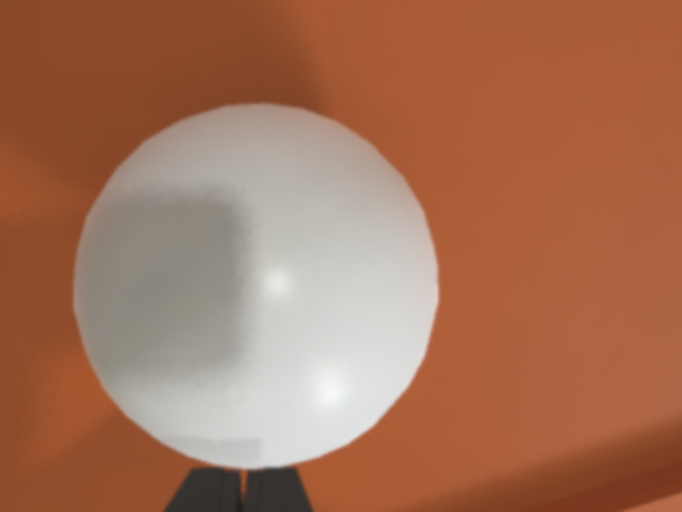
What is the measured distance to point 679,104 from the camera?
0.168 meters

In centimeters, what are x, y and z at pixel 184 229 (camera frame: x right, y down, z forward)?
(-2.4, -0.4, 12.0)

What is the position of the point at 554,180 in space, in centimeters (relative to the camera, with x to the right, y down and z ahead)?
(4.7, -1.7, 17.6)

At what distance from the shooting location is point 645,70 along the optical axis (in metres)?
0.165

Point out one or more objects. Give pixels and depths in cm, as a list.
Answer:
- ball (255,286): 11.7 cm

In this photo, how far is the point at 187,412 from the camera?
4.91 inches

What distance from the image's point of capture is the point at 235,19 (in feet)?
0.525

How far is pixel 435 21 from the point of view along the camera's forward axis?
0.160 metres

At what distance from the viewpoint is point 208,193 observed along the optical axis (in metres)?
0.121

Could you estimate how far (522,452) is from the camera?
21.4 centimetres

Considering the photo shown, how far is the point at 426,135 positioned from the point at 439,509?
109mm

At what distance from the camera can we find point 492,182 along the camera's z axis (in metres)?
0.177
